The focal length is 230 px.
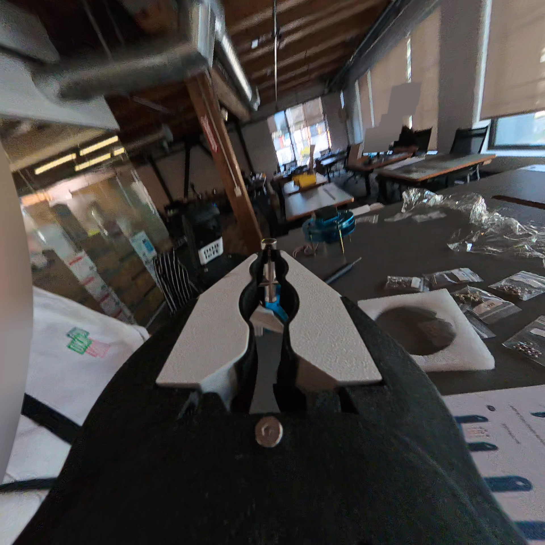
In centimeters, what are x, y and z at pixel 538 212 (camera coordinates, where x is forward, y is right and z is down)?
(43.5, 50.5, -11.5)

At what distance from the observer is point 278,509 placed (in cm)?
4.0

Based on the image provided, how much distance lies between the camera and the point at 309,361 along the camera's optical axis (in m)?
0.069

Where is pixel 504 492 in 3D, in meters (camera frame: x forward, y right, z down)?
(0.155, 0.158, 0.149)

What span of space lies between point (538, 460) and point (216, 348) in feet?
0.826

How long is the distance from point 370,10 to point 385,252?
22.815 ft

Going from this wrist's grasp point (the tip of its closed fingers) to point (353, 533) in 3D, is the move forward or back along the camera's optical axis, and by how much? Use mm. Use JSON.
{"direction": "back", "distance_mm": 115}

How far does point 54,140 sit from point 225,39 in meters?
2.453

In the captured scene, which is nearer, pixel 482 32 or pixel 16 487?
pixel 16 487

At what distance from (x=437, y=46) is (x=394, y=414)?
669.1cm

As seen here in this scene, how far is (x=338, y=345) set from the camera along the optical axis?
0.245ft

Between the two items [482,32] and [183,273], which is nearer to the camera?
[183,273]

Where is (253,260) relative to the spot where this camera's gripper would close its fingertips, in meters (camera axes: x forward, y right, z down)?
(-0.032, -0.009, 0.007)

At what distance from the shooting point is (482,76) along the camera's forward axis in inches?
140.39

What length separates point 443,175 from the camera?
241.4cm

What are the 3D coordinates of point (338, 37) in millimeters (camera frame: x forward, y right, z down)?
(4900, 1408, -5040)

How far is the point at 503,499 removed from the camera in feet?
0.503

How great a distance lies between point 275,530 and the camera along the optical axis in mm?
38

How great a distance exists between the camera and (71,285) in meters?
2.197

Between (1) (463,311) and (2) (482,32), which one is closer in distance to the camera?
(1) (463,311)

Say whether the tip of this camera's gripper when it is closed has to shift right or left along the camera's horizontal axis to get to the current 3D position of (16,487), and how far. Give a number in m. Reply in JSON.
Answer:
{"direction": "left", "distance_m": 0.184}

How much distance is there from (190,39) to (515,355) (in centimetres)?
316.4

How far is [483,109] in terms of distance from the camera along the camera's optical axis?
12.188 feet

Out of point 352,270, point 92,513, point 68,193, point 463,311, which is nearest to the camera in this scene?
point 92,513

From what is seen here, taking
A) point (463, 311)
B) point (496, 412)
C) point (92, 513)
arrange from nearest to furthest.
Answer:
point (92, 513) < point (496, 412) < point (463, 311)

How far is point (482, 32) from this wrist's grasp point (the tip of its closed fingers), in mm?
5677

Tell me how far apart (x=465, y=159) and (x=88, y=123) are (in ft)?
14.362
